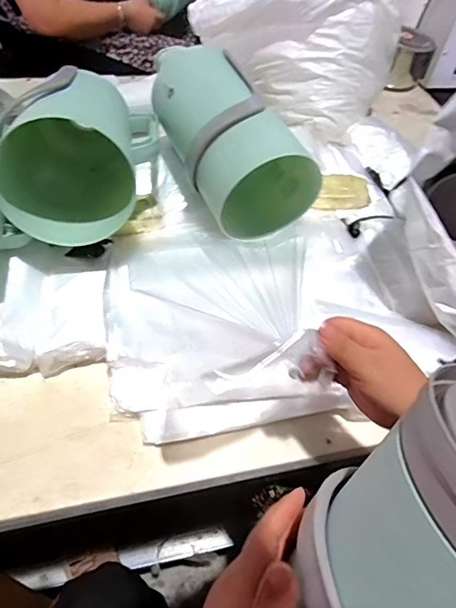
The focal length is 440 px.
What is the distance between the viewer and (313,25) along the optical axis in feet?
2.53

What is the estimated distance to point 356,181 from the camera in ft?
2.45

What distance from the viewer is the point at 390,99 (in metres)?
1.07

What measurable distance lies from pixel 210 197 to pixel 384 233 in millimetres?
289

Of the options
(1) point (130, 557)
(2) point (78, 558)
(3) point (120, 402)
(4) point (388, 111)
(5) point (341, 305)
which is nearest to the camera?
(3) point (120, 402)

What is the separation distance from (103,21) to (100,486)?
1.19 metres

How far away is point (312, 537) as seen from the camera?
250 millimetres

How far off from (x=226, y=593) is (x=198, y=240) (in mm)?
442

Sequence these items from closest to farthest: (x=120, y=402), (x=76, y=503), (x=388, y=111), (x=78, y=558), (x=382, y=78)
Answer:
(x=76, y=503) → (x=120, y=402) → (x=78, y=558) → (x=382, y=78) → (x=388, y=111)

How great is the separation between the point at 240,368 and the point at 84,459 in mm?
244

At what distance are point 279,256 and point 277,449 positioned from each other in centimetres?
25.1

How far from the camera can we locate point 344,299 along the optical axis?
574 millimetres

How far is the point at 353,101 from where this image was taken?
0.85m

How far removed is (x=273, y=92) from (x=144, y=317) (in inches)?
22.39

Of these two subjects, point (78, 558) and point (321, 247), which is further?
point (78, 558)

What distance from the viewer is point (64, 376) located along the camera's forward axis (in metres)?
0.54

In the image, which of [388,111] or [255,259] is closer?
[255,259]

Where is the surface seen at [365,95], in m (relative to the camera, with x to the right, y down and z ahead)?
(0.279, -0.424, 0.888)

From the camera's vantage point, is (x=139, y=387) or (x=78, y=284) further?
(x=78, y=284)

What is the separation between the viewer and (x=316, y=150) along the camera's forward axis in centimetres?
81.9

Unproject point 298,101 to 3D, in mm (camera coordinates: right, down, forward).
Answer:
(137, -391, 842)

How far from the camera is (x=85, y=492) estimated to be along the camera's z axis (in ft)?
1.51

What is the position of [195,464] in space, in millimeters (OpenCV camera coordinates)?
(-37, 180, 490)
